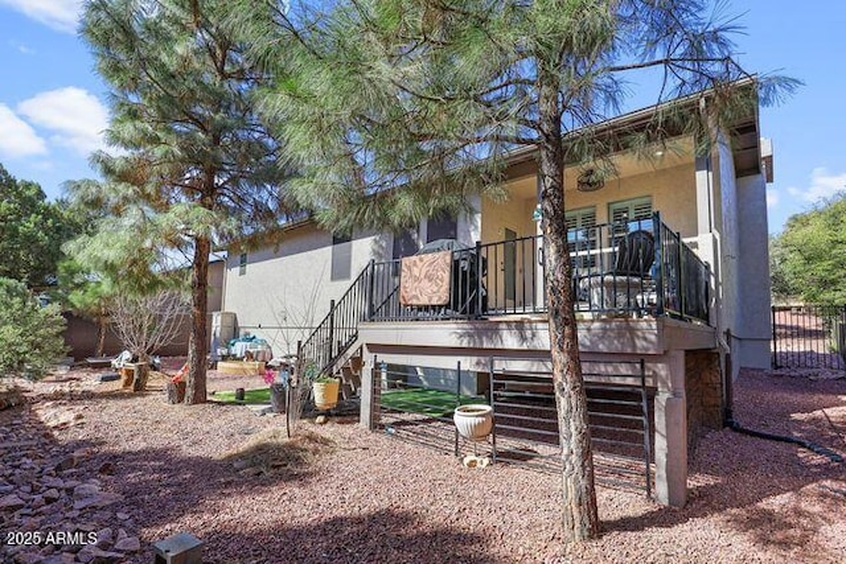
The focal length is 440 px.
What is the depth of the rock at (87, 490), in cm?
438.7
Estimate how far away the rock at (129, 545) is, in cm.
330.3
